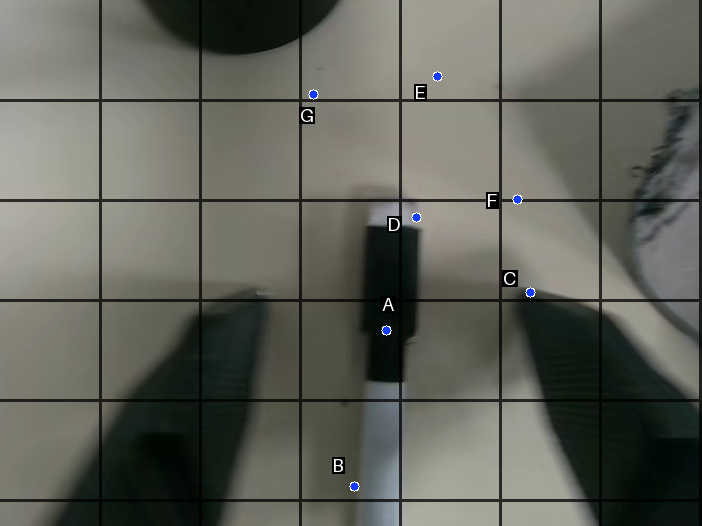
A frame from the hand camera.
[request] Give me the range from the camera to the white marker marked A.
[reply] 9.5 cm.
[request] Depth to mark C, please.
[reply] 9.6 cm.
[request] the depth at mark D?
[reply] 10.5 cm.
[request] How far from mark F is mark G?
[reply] 5.7 cm.
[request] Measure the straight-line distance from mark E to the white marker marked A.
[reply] 6.5 cm.
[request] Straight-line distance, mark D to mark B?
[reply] 6.4 cm.
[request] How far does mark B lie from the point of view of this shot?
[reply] 9.8 cm.
